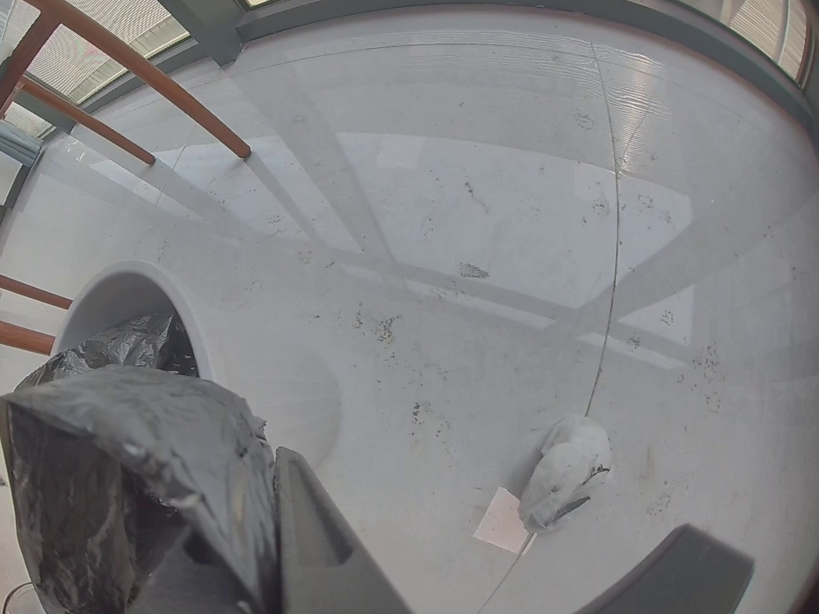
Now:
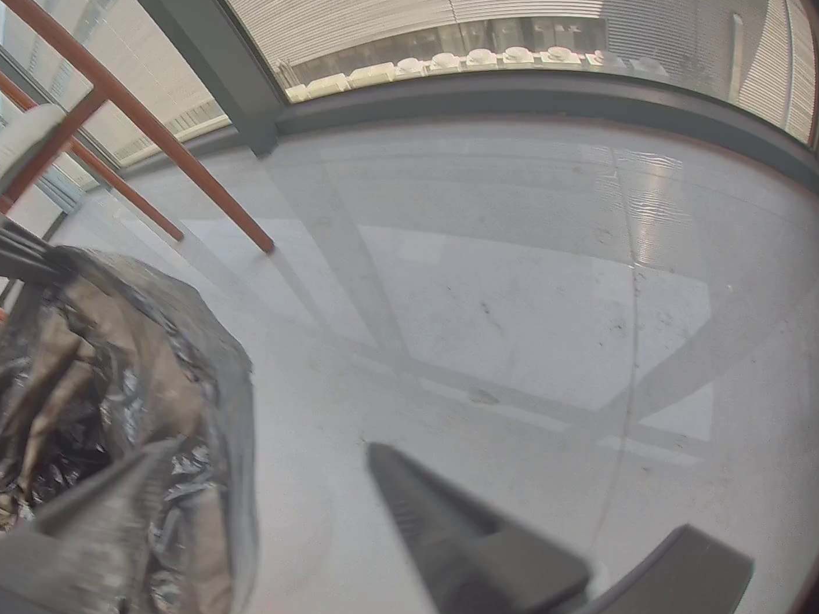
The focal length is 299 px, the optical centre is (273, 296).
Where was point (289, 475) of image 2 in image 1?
[288, 378]
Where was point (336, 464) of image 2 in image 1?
[332, 361]
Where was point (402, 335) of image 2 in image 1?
[386, 230]
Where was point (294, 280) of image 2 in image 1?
[272, 188]
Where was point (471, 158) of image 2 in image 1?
[447, 54]
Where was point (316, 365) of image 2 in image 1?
[304, 268]
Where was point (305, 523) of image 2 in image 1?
[310, 421]
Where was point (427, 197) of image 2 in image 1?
[403, 94]
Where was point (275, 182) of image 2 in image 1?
[242, 89]
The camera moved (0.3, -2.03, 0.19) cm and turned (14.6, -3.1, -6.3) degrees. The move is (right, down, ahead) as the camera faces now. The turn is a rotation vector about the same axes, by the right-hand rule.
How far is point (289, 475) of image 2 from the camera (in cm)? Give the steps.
In image 1: (288, 378)
Lens distortion: too large to triangulate
Estimated depth ≈ 31.1 cm
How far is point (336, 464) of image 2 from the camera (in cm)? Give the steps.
In image 1: (332, 361)
Lens distortion: too large to triangulate
Estimated depth ≈ 29.3 cm
